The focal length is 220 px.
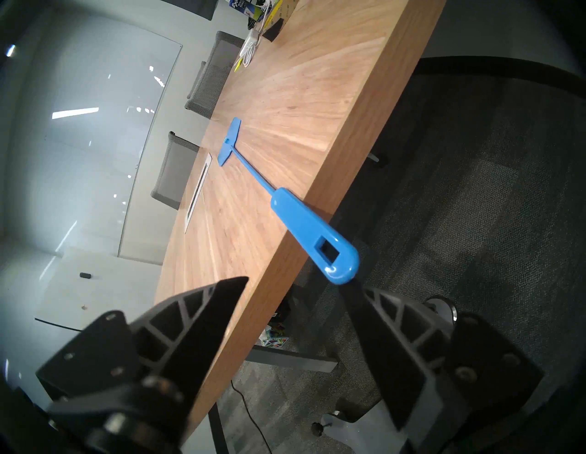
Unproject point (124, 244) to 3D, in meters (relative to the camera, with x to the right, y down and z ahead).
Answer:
(-2.222, 0.305, 2.746)

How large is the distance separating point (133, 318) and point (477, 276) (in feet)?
8.985

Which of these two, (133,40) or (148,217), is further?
(148,217)

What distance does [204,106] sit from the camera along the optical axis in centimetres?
111.5

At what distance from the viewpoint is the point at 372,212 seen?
1.016m

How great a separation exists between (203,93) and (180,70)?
5.744 ft

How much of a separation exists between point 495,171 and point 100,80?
11.055 feet

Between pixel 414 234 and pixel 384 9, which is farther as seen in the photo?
pixel 414 234

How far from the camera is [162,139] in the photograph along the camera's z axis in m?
2.487

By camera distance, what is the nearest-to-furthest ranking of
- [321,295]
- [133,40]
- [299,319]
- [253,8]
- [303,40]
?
[303,40], [253,8], [321,295], [299,319], [133,40]

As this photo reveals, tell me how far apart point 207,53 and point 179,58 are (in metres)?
0.323

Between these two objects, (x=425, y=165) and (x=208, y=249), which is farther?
(x=425, y=165)

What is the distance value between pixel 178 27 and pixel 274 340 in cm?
317.3

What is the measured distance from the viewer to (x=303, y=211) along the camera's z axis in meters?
0.148

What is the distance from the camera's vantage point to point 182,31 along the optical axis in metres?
2.088

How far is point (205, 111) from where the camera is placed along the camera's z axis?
3.698 ft

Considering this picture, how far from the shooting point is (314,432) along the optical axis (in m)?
0.755

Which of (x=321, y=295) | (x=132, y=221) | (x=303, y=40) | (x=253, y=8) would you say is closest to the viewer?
(x=303, y=40)

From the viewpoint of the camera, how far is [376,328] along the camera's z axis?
0.077 m

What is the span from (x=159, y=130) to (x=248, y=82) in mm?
2530

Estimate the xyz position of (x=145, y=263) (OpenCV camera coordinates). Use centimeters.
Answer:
(-197.9, 57.1, 286.3)

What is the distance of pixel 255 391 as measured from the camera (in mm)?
1438

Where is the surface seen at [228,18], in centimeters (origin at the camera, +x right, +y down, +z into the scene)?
(-71.7, -233.7, 219.4)
